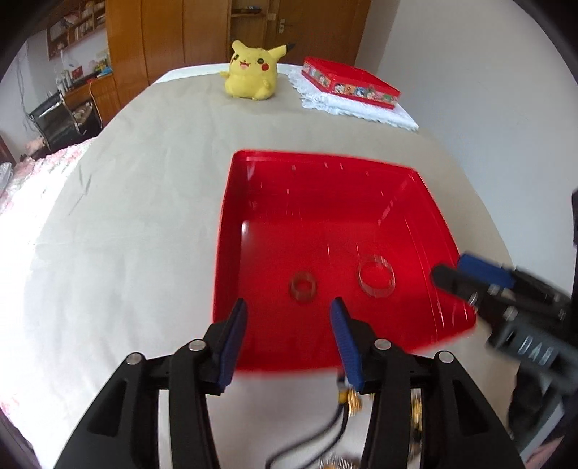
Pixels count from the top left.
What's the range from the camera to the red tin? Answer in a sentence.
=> From the look of it, the red tin is 45.8 cm from the camera.
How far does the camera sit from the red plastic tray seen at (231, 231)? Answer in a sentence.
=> The range from the camera to the red plastic tray seen at (231, 231) is 21.3 cm.
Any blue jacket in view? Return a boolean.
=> False
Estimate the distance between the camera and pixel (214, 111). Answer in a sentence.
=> Looking through the camera, pixel (214, 111) is about 41.1 cm away.
